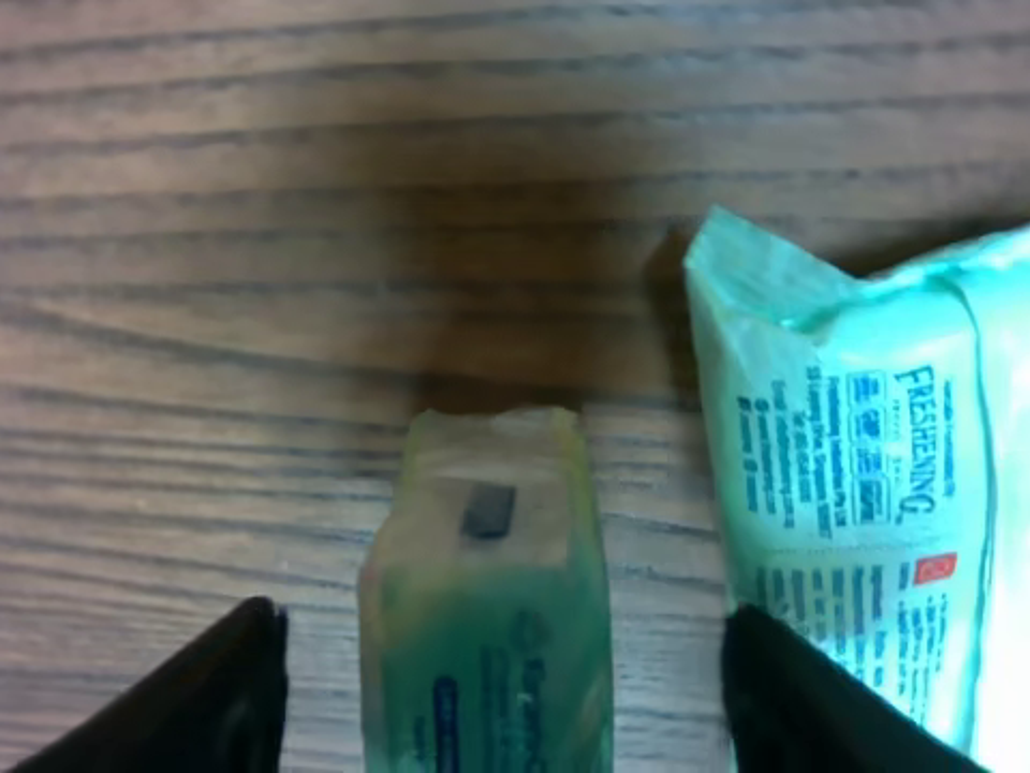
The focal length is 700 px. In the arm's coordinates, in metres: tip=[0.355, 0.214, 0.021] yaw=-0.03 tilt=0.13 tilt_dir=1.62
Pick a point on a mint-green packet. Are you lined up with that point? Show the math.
Mint-green packet: at (919, 473)
Going straight down, the gripper lands at: (524, 638)
Error right in the picture ~ 0.048 m
Error up in the picture ~ 0.025 m
Picture right, in the arm's axes = (cos(yaw), sin(yaw)) = (cos(-0.03), sin(-0.03)) = (1.000, -0.030)
Picture up, in the arm's axes = (-sin(yaw), cos(yaw)) = (0.030, 1.000)
Move = error right * picture right + error up * picture up = 0.048 * (1.000, -0.030) + 0.025 * (0.030, 1.000) = (0.049, 0.024) m
Goal = tip + move = (0.355, 0.214) + (0.049, 0.024) = (0.404, 0.238) m
Length of the move = sqrt(0.049**2 + 0.024**2) = 0.055 m
Lined up (within 0.02 m)? 0.055 >= 0.02, so no
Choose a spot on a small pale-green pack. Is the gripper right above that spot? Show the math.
Small pale-green pack: at (486, 570)
Going straight down, the gripper lands at: (524, 638)
Error right in the picture ~ -0.004 m
Error up in the picture ~ 0.022 m
Picture right, in the arm's axes = (cos(yaw), sin(yaw)) = (cos(-0.03), sin(-0.03)) = (1.000, -0.030)
Picture up, in the arm's axes = (-sin(yaw), cos(yaw)) = (0.030, 1.000)
Move = error right * picture right + error up * picture up = -0.004 * (1.000, -0.030) + 0.022 * (0.030, 1.000) = (-0.003, 0.022) m
Goal = tip + move = (0.355, 0.214) + (-0.003, 0.022) = (0.352, 0.236) m
Length of the move = sqrt((-0.003)**2 + 0.022**2) = 0.022 m
Lined up (within 0.02 m)? 0.022 >= 0.02, so no
